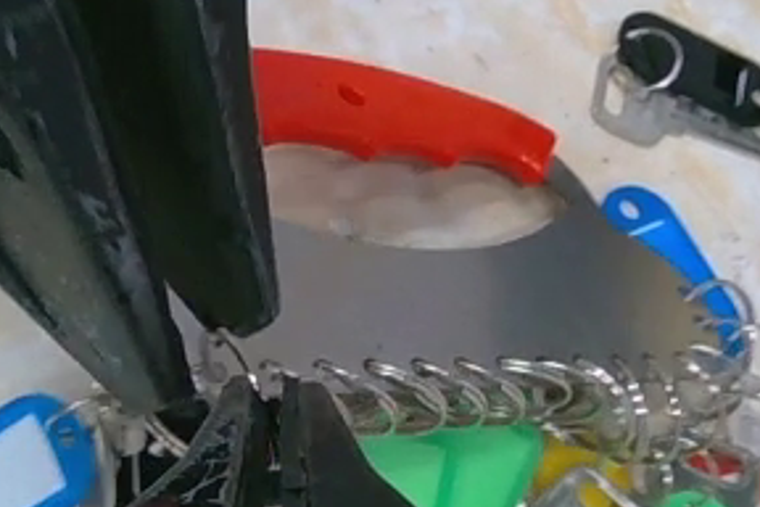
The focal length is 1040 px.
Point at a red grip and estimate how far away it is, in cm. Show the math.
Pixel: (373, 112)
Endpoints: (395, 156), (407, 75)
Size in pixels = √((407 - 395)² + (156 - 75)²) = 82 px
Real size ≈ 2.0 cm
Distance from the camera = focal length · real size / size in pixels = 1040 · 2.0 / 82 = 25.4 cm
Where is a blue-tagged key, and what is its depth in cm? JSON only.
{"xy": [14, 473], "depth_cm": 19.9}
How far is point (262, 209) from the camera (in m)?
0.127
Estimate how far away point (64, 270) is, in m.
0.114
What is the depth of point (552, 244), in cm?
23.8
